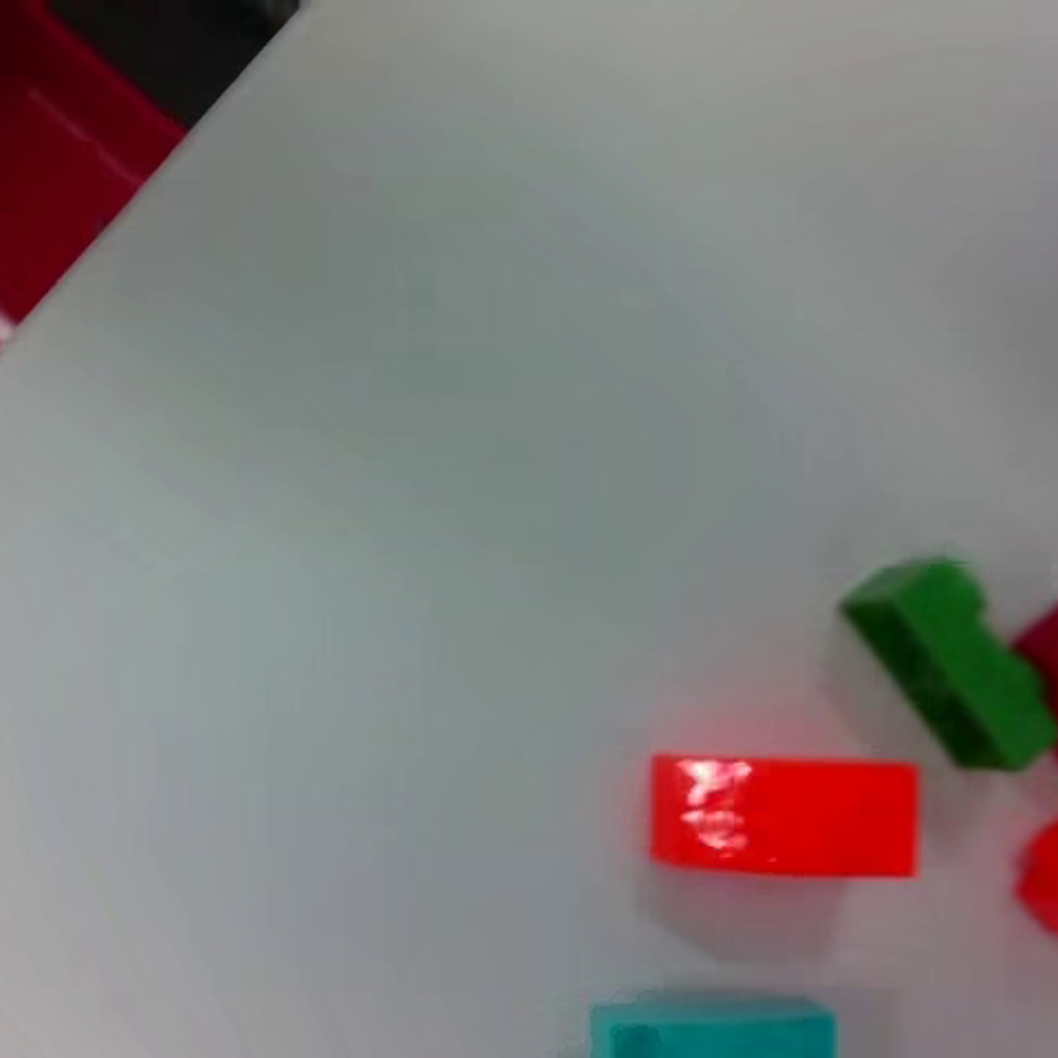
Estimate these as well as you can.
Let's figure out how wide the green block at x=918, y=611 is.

0.6 inches

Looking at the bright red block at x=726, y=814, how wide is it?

0.6 inches

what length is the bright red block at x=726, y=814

1.4 inches

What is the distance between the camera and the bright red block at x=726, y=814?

7.3 inches

